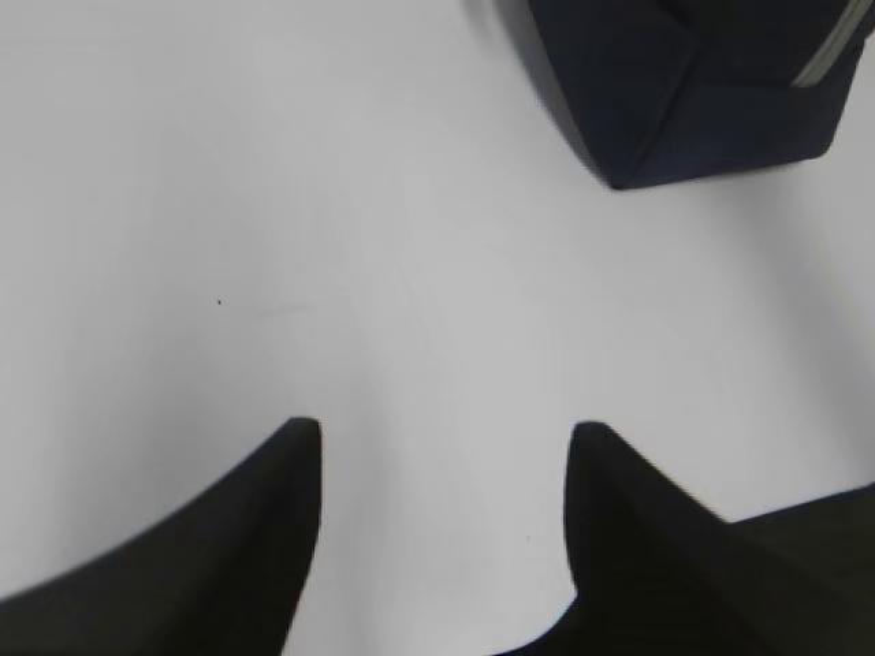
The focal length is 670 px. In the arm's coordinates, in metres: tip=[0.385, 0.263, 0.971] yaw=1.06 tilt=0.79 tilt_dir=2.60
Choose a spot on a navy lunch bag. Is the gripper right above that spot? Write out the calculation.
Navy lunch bag: at (685, 96)
Where the gripper would land: (427, 558)
Offset right in the picture: about 0.115 m
Offset up in the picture: about 0.200 m
Picture right, in the arm's axes = (cos(yaw), sin(yaw)) = (cos(1.06), sin(1.06)) = (0.489, 0.872)
Picture up, in the arm's axes = (-sin(yaw), cos(yaw)) = (-0.872, 0.489)
Move = offset right * picture right + offset up * picture up = 0.115 * (0.489, 0.872) + 0.200 * (-0.872, 0.489) = (-0.118, 0.198) m
Target = tip + move = (0.385, 0.263) + (-0.118, 0.198) = (0.267, 0.461) m
Length of the move = sqrt((-0.118)^2 + 0.198^2) = 0.230 m
Lined up (within 0.02 m)? 0.230 >= 0.02, so no
